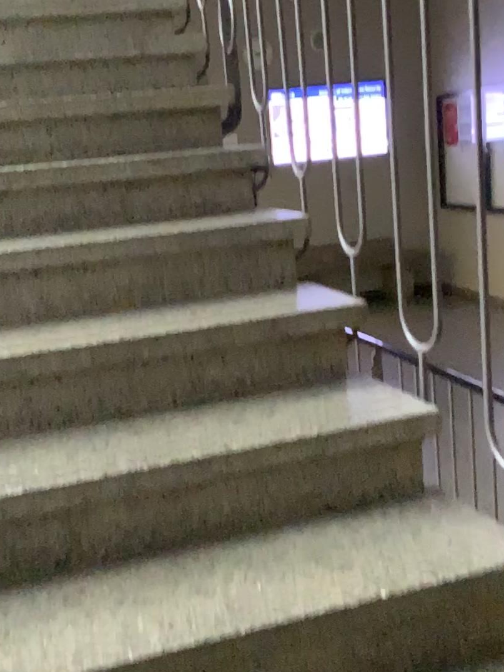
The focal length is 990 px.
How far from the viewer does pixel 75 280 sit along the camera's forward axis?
212 cm

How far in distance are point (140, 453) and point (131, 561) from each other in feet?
0.62

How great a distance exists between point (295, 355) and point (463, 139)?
1.82 ft

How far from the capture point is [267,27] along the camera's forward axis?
7.84 ft

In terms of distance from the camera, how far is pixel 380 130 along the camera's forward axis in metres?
1.96

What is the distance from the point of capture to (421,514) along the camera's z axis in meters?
1.75

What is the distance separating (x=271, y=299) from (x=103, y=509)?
72 centimetres

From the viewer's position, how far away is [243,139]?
8.31ft

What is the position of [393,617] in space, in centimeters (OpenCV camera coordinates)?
(21, 41, 143)

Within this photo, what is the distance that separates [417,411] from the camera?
180 cm

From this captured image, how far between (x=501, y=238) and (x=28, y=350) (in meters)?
0.90

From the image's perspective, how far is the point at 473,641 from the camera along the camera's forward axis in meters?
1.48

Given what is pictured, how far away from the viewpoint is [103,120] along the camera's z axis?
2.70 metres

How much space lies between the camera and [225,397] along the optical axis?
76.0 inches

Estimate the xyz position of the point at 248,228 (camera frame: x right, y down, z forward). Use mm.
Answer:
(-8, -237, 2204)

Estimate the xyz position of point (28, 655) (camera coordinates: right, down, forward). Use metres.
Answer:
(-0.31, 0.44, 1.37)
